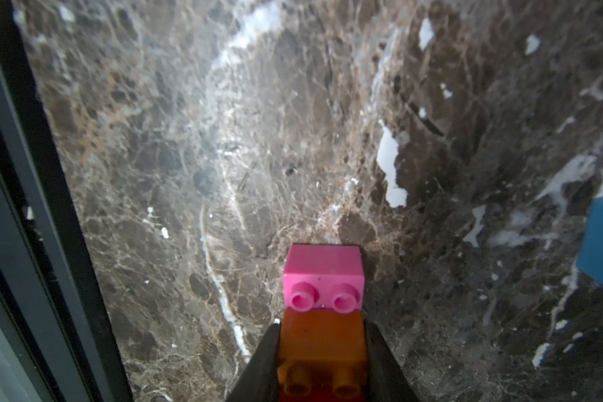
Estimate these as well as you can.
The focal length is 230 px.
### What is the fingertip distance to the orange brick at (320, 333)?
roughly 0.016 m

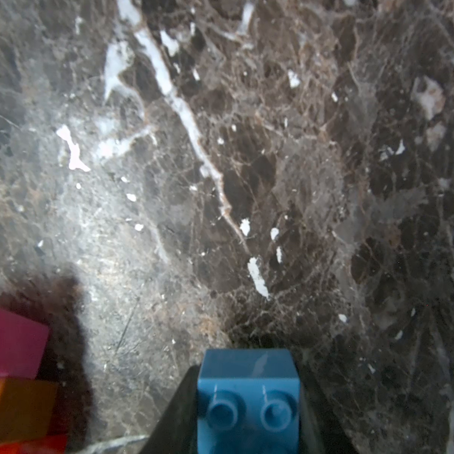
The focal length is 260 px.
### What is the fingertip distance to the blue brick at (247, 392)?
roughly 0.018 m

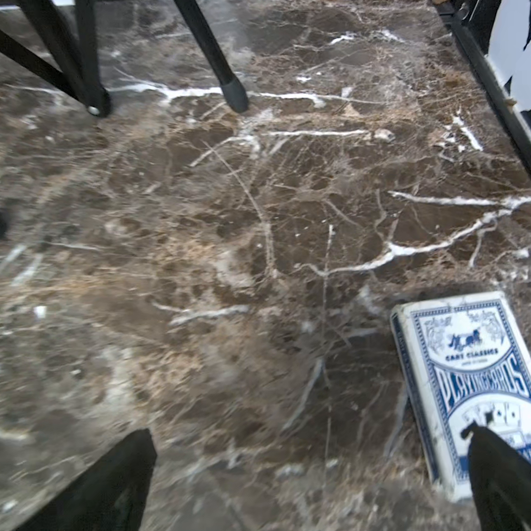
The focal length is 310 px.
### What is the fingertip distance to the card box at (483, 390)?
roughly 0.122 m

